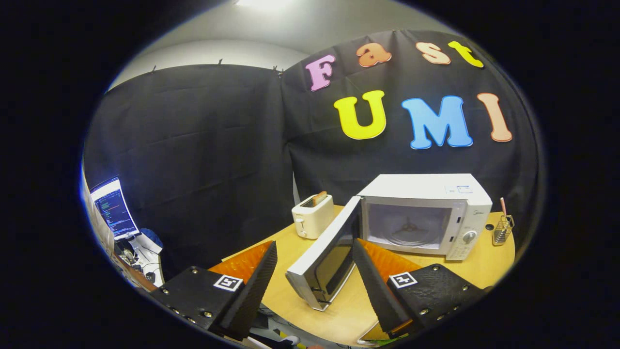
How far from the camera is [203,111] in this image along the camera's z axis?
27.73 inches

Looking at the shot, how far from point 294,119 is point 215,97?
62.0 centimetres

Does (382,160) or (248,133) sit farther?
(248,133)

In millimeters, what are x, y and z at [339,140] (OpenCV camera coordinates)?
(155, -283, 942)

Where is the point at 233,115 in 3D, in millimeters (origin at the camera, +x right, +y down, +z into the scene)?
(-524, -491, 857)

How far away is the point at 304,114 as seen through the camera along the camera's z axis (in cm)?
104.9

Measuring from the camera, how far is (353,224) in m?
0.378

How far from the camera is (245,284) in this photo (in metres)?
0.068

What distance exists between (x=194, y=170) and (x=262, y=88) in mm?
845

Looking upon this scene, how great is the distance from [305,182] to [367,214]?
30.26 inches

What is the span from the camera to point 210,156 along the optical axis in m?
0.773

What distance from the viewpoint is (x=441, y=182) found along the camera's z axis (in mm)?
395

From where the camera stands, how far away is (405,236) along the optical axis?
0.452 m

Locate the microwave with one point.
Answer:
[426,213]

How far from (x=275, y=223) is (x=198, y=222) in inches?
21.33

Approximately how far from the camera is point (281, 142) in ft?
3.676

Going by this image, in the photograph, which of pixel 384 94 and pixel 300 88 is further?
pixel 300 88

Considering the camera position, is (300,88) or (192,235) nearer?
(192,235)
